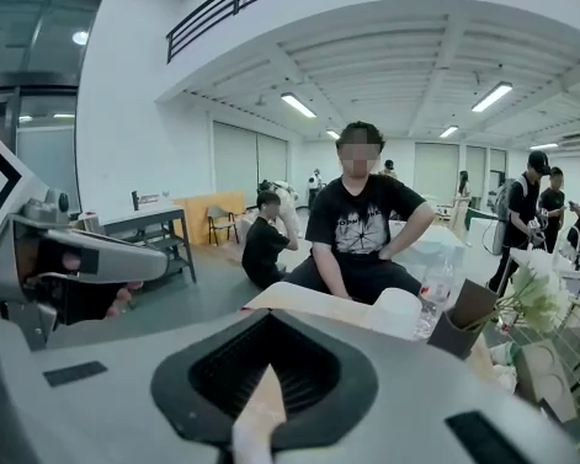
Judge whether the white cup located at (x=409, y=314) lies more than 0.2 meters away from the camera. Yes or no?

yes

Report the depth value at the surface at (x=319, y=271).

About 0.86 meters.

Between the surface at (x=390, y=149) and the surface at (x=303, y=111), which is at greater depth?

The surface at (x=390, y=149), by depth.

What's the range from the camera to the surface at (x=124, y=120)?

1.72 meters, roughly.

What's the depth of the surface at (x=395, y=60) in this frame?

It's 1.69 meters away.

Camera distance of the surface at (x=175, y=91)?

I'd say 1.87 meters.

